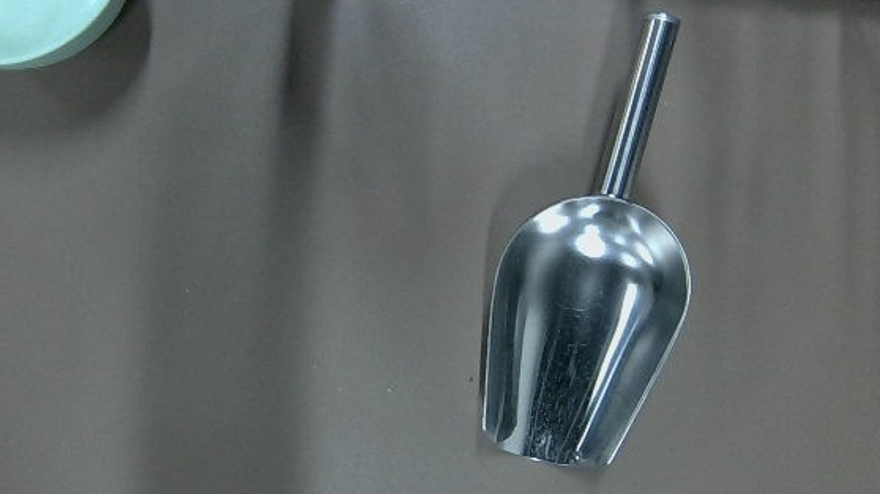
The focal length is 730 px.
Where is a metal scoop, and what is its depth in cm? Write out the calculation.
Location: (590, 295)
Endpoints: (545, 212), (688, 281)
Span in the image = sqrt((688 - 545)**2 + (281 - 212)**2) = 159 px
Real span ~ 8.0 cm
Depth = focal length * real span / span in the image = 730 * 8.0 / 159 = 36.7 cm
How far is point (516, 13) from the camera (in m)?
0.417
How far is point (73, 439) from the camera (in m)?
0.402
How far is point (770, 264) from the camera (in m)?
0.408
